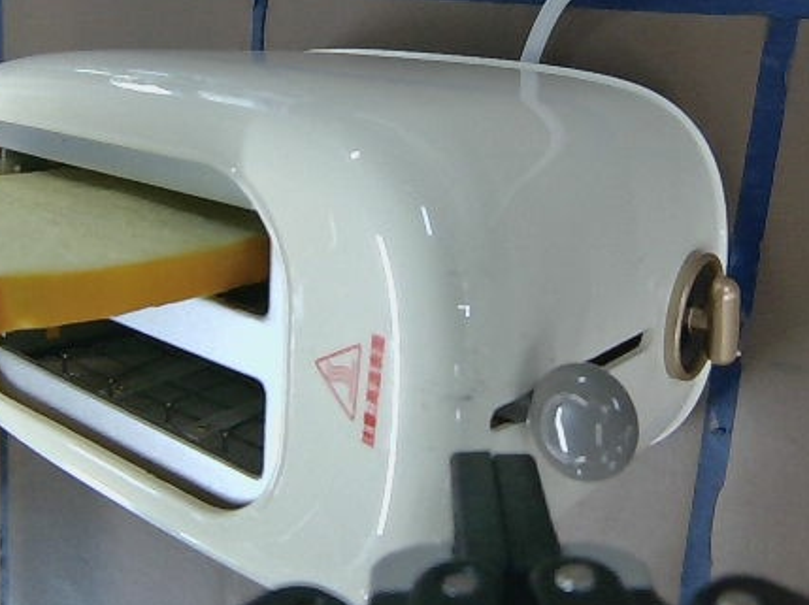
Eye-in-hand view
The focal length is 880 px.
Is the breadth of the grey lever knob smaller than 1.1 cm? -> nope
Distance from camera: which is greater, the gold dial or the grey lever knob? -> the gold dial
Let me check the distance from the grey lever knob seen at (585, 423) to the gold dial seen at (709, 315). -> 9.7 cm
